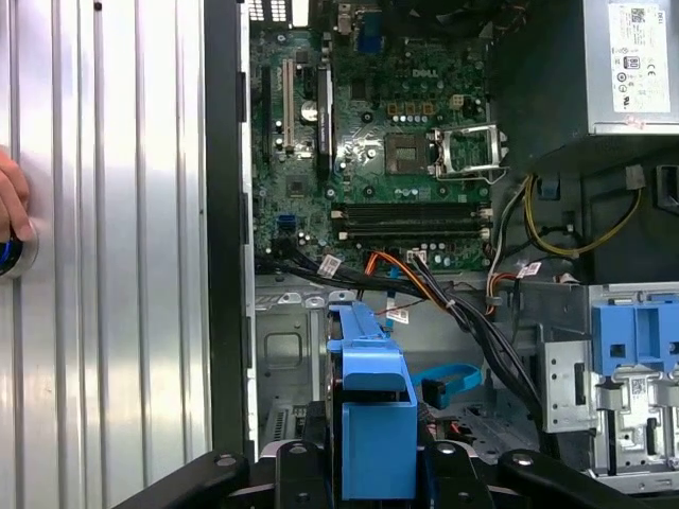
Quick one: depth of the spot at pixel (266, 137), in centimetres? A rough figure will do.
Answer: 41 centimetres
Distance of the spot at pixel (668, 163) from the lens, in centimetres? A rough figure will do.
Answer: 33 centimetres
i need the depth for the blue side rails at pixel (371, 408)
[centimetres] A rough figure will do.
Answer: 12 centimetres
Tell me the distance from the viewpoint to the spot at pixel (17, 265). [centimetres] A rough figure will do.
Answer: 40 centimetres
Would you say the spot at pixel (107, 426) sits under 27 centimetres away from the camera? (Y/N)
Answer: N
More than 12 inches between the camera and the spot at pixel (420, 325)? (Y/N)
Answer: Y
